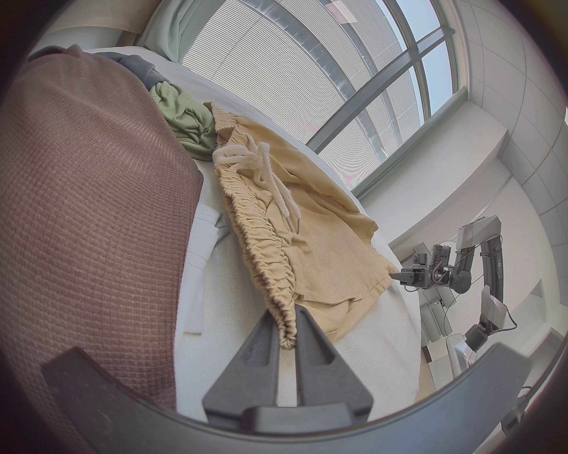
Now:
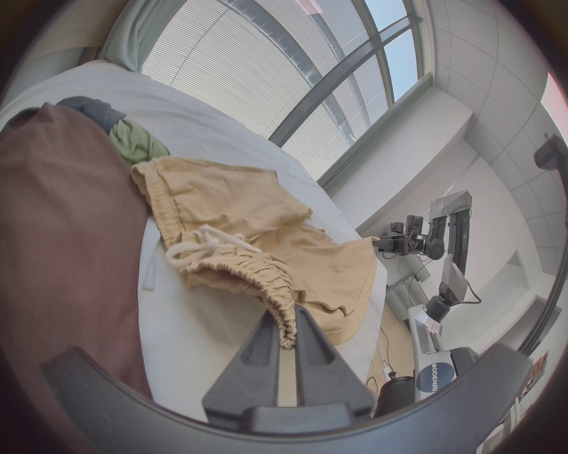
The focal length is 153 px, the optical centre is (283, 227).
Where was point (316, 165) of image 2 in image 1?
[348, 178]
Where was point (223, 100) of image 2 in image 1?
[259, 107]
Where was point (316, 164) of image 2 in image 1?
[348, 178]
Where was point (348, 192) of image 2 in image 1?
[378, 209]
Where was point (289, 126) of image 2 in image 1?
[323, 137]
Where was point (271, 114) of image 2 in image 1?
[305, 124]
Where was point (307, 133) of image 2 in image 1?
[340, 146]
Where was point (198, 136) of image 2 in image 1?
hidden
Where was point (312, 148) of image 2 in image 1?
[344, 161]
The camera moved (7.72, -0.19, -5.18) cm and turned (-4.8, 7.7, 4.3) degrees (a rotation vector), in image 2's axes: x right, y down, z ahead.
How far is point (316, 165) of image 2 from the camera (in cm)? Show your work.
Match in image 1: (348, 178)
Lens distortion: small
Corrected for the turn = (348, 178) rotated by (4.8, -7.7, -4.3) degrees = (322, 162)
Disparity in x = 322 - 316 = 6 px, too small to triangulate
Estimated depth: about 191.8 cm
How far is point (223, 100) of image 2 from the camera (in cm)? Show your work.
Match in image 1: (259, 107)
Lens distortion: too large to triangulate
Estimated depth: about 90.8 cm
